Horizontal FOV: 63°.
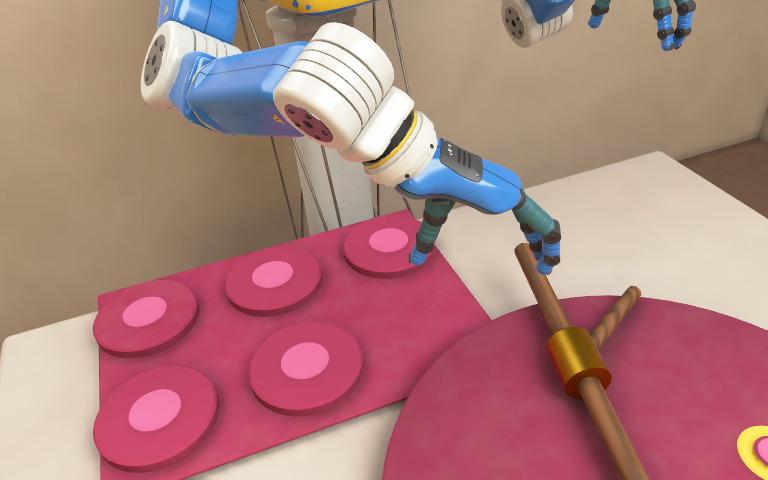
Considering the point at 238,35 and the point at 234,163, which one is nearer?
the point at 238,35

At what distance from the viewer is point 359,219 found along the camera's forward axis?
1496 millimetres

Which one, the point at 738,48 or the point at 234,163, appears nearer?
the point at 234,163

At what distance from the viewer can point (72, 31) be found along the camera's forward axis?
1.500 metres

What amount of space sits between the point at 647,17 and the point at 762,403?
1.704 m

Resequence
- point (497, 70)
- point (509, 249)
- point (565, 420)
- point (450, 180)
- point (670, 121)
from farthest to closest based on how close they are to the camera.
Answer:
point (670, 121) → point (497, 70) → point (509, 249) → point (565, 420) → point (450, 180)

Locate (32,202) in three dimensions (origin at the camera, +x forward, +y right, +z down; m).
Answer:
(1.691, -0.949, -0.101)

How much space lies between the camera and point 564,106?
2.167 metres

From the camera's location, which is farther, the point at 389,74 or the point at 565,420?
the point at 565,420

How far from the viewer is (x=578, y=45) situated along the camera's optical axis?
204.8cm

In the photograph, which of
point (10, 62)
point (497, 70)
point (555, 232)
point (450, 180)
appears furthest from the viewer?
point (497, 70)

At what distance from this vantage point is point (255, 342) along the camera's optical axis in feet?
2.994

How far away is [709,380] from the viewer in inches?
29.75

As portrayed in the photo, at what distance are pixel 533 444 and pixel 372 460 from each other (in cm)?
19.2

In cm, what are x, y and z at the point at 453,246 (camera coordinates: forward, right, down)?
(107.1, 11.9, 1.1)

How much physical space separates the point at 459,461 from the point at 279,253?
493 mm

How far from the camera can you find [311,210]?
4.769ft

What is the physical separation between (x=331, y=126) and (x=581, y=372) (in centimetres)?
44.2

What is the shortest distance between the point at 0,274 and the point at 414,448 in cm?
154.8

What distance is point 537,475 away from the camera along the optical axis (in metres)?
0.673

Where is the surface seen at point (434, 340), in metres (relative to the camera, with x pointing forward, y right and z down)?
(0.889, 0.072, 0.143)

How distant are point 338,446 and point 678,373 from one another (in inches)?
16.79

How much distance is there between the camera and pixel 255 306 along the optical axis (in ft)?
3.113
